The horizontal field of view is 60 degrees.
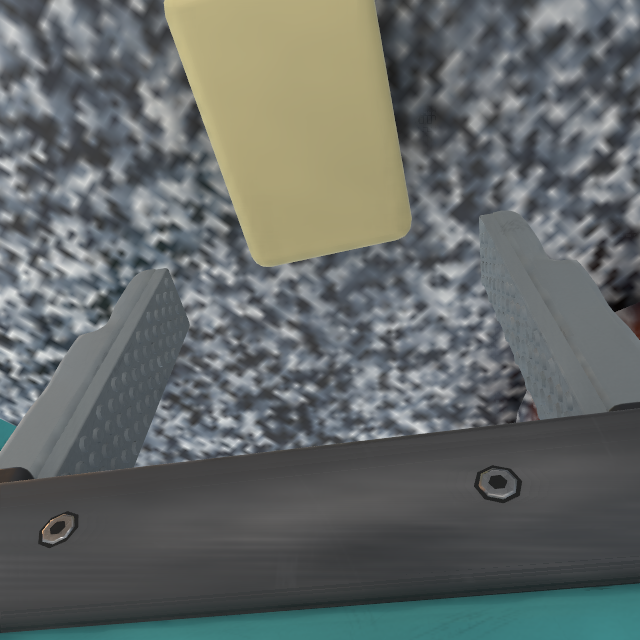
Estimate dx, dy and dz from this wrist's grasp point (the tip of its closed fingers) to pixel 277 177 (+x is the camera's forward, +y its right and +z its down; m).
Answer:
(0.013, -0.014, -0.030)

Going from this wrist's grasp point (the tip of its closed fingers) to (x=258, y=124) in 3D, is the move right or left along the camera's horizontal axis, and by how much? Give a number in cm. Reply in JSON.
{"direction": "left", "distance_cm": 1.9}

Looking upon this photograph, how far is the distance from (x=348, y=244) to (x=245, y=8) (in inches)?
2.85

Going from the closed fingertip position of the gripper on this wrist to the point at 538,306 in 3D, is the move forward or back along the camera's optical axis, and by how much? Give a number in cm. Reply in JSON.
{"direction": "back", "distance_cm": 4.8}

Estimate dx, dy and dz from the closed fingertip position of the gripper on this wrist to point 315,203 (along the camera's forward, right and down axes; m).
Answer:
(0.018, -0.003, -0.023)

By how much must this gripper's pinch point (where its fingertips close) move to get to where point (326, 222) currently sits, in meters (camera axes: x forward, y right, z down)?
(0.021, 0.001, -0.018)

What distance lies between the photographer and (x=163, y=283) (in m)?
0.148

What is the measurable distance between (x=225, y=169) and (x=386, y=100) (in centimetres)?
5.1

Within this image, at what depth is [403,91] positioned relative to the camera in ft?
0.618

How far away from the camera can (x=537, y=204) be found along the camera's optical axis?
21.0 cm

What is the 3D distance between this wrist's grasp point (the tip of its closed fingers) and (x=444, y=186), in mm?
80

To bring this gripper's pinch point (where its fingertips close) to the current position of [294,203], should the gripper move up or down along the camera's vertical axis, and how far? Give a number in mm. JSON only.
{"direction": "up", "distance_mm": 23}

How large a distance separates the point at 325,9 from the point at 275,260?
0.244 ft

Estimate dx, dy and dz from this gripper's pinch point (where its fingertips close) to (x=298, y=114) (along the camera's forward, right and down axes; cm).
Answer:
(0.3, -0.7, -4.5)

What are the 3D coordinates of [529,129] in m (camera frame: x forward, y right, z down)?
(0.194, 0.074, -0.067)

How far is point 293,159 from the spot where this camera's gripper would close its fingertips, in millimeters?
37

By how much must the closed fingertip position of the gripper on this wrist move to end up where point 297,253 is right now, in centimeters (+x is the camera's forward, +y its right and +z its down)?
(2.8, -0.9, -0.9)

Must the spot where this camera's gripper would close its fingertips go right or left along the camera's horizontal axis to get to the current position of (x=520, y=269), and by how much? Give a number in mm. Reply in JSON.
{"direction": "right", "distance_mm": 41}

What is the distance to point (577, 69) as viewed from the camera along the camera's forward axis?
183mm

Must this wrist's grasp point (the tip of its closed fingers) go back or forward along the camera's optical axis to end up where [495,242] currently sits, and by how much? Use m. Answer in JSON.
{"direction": "back", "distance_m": 0.025}
